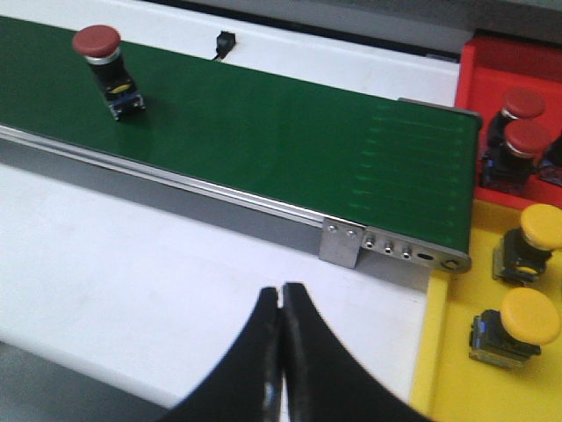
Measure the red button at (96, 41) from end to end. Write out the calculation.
True size ≈ 3.7 cm
Opposite edges: (73, 41), (119, 41)
Apparent size = 119 − 73 = 46 px
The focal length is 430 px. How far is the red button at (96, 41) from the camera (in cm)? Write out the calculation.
Distance = focal length × true size / apparent size = 430 × 3.7 / 46 = 34.6 cm
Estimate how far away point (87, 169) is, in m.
0.465
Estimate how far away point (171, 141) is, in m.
0.389
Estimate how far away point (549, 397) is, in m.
0.326
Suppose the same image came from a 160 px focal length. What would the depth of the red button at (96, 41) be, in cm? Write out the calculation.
Distance = focal length × true size / apparent size = 160 × 3.7 / 46 = 12.9 cm
